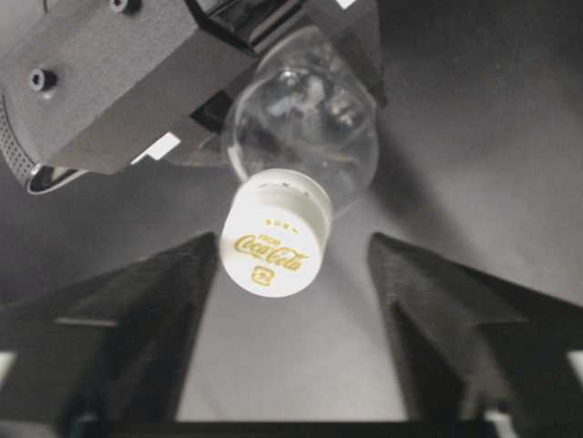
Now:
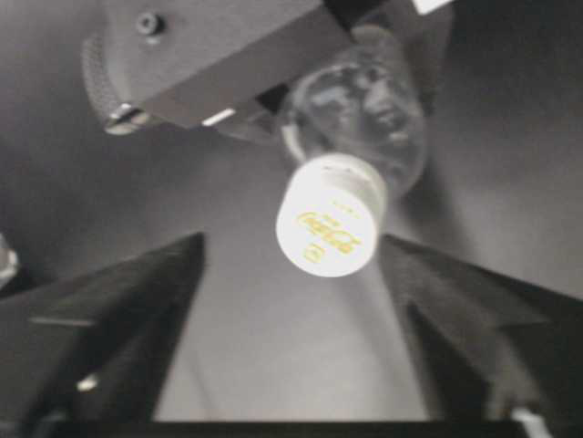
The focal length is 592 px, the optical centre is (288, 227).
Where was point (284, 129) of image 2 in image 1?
[229, 150]
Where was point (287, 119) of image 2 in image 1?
[231, 140]
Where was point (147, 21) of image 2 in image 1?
[36, 78]
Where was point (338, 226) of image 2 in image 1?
[280, 245]
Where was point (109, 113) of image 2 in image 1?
[28, 175]
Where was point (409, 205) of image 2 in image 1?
[388, 198]
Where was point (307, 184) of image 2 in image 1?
[240, 208]
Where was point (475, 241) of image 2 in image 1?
[463, 221]
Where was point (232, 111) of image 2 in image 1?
[179, 141]
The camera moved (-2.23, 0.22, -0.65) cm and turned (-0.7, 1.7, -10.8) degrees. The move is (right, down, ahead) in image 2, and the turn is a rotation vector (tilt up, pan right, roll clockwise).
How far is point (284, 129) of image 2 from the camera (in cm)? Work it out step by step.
In image 1: (229, 150)
Lens distortion: small
Corrected for the turn = (229, 150) rotated by (0.7, -1.7, 10.8) degrees = (227, 131)
Shift in x = 227 - 284 = -57 px
Pixels from centre = 227 - 288 = -61 px
Depth = (focal length × move right - pixels from centre × move ahead) / shift = (592 × (-2.23) - (-61) × (-0.65)) / (-57) = (-1320.16 - 39.65) / (-57) = -1359.81 / (-57) = 23.9 cm
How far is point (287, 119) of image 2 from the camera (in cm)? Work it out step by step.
In image 1: (231, 140)
Lens distortion: small
Corrected for the turn = (231, 140) rotated by (0.7, -1.7, 10.8) degrees = (231, 122)
Shift in x = 231 - 287 = -56 px
Pixels from centre = 231 - 288 = -57 px
Depth = (focal length × move right - pixels from centre × move ahead) / shift = (592 × (-2.23) - (-57) × (-0.65)) / (-56) = (-1320.16 - 37.05) / (-56) = -1357.21 / (-56) = 24.2 cm
